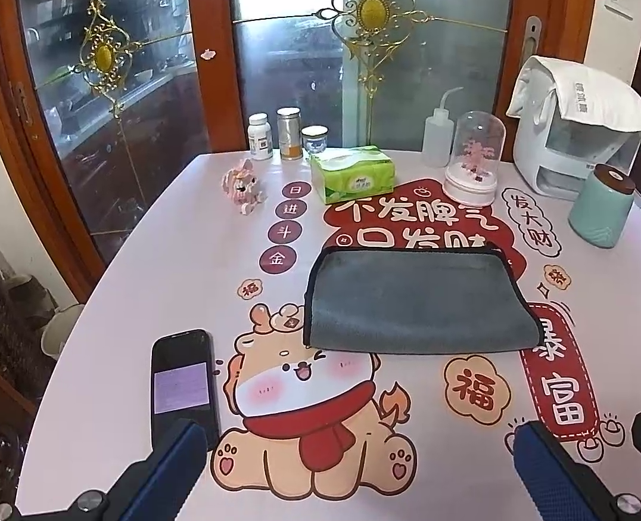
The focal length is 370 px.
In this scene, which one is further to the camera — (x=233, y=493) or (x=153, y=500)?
(x=233, y=493)

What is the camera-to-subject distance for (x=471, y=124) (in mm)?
582

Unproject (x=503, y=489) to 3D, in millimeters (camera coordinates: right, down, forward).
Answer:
(180, 221, 277)

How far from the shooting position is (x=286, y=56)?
2.454 feet

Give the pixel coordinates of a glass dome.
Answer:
[472,160]

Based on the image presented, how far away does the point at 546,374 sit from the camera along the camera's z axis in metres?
0.373

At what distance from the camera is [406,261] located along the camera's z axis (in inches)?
20.49

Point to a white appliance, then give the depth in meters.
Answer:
(573, 142), 0.601 meters

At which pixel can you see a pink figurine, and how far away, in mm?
[241, 190], 630 mm

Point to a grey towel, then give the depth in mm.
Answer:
(421, 299), 463 mm

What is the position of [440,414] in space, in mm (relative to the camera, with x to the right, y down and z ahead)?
(127, 162, 350)

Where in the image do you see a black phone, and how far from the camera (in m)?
[181, 380], 0.392 m

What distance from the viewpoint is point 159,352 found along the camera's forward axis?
0.423 metres

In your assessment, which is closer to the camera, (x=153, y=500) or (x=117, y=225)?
(x=153, y=500)

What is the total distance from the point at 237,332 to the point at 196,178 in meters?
0.470

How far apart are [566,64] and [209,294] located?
2.526 feet

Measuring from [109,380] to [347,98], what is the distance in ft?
2.454

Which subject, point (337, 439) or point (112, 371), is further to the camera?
point (112, 371)

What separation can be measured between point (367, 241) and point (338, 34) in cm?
49.0

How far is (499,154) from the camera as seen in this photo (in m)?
0.599

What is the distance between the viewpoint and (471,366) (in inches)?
15.42

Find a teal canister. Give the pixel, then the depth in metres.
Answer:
(603,205), 0.510 metres

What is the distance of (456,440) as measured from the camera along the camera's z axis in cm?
32.5
